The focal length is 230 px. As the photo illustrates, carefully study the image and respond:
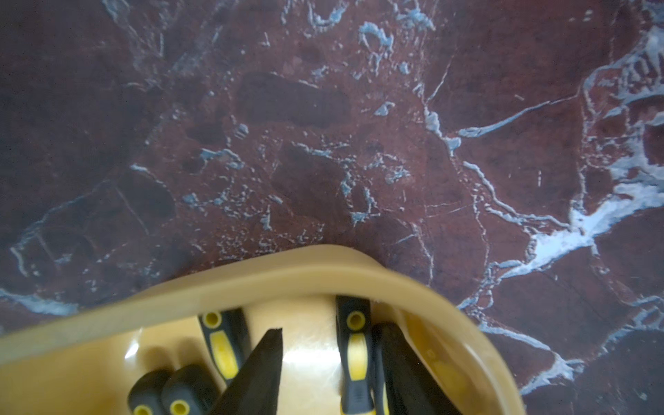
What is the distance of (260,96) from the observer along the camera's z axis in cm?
10.8

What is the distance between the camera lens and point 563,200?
117 millimetres

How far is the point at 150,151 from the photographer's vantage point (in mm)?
110

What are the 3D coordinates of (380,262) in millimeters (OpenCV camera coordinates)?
(25, 27, 118)

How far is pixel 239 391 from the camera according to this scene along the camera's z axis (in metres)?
0.063

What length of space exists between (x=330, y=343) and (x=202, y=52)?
0.143 metres

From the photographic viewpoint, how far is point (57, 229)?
112 mm

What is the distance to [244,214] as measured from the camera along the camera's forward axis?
0.113 m

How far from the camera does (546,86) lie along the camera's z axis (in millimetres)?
112

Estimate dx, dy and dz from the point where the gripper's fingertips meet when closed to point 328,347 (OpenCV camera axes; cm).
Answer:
(-0.2, 1.6, 2.1)

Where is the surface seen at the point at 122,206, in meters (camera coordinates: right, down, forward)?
(-0.101, 0.000, 0.112)

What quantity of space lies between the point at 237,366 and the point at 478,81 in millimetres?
167

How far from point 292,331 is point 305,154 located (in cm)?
8.1

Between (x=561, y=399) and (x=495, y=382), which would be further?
(x=561, y=399)

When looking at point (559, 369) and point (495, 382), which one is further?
point (559, 369)

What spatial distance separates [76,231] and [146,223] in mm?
34

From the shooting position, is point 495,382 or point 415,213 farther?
point 415,213

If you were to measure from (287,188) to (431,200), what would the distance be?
0.233 feet

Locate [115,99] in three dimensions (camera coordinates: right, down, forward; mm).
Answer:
(-99, -46, 107)

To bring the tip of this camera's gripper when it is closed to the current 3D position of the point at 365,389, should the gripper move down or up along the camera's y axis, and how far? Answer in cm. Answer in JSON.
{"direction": "down", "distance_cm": 2.9}

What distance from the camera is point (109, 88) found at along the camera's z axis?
0.349 feet

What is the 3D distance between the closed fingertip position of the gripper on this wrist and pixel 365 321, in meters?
0.017

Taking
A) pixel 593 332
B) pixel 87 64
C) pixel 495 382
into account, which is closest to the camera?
pixel 495 382

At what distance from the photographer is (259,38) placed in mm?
106

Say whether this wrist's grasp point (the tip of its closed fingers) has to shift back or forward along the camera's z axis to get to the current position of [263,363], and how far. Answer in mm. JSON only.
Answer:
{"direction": "back", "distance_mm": 22}

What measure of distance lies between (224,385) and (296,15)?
0.170 m

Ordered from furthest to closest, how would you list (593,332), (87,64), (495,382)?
1. (593,332)
2. (87,64)
3. (495,382)
